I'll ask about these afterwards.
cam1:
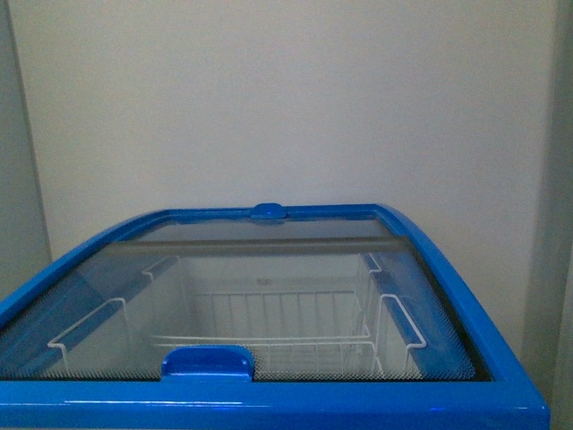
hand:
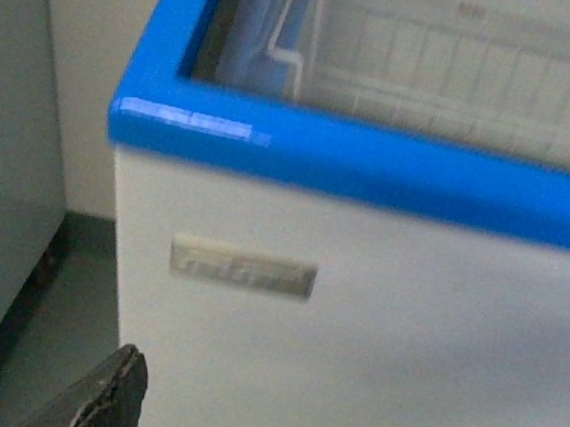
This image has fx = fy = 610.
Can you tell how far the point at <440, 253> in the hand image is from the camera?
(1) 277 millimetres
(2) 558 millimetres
1
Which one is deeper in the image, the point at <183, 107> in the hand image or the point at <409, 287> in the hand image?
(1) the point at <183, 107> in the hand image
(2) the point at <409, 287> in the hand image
2
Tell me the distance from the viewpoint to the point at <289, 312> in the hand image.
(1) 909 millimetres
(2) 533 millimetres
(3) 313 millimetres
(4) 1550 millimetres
3
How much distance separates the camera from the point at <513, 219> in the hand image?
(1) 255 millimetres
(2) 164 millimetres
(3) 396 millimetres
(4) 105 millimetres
1
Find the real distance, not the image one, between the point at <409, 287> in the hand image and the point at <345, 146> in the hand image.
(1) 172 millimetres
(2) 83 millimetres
2
